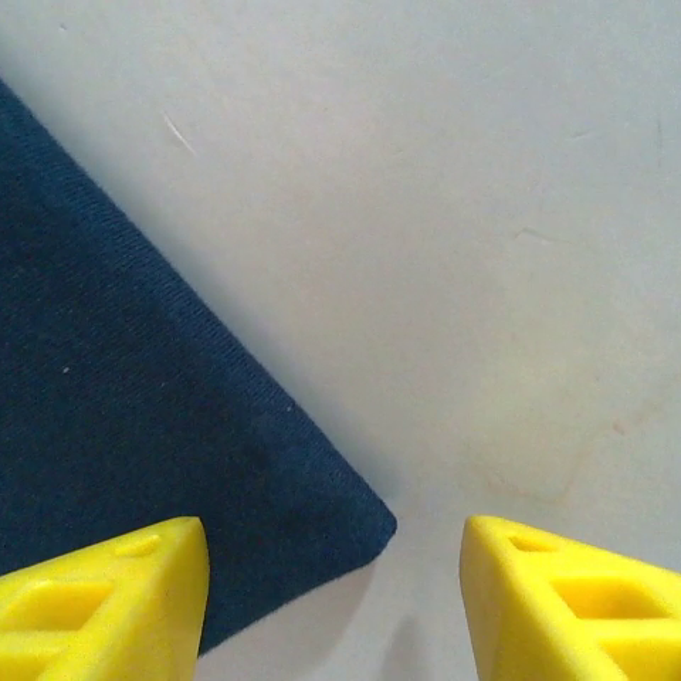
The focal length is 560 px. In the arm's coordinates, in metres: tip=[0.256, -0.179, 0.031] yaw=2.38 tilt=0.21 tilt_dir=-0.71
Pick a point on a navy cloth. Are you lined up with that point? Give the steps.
Navy cloth: at (63, 403)
Where the gripper would land: (341, 518)
Gap right in the picture ≈ -0.050 m
Gap up in the picture ≈ 0.019 m
Picture right, in the arm's axes = (cos(yaw), sin(yaw)) = (cos(2.38), sin(2.38)) = (-0.724, 0.690)
Picture up, in the arm's axes = (-sin(yaw), cos(yaw)) = (-0.690, -0.724)
Move = gap right * picture right + gap up * picture up = -0.050 * (-0.724, 0.690) + 0.019 * (-0.690, -0.724) = (0.023, -0.048) m
Target = tip + move = (0.256, -0.179) + (0.023, -0.048) = (0.279, -0.227) m
Distance to move = sqrt(0.023^2 + (-0.048)^2) = 0.053 m
Lined up (within 0.02 m)? 0.053 >= 0.02, so no
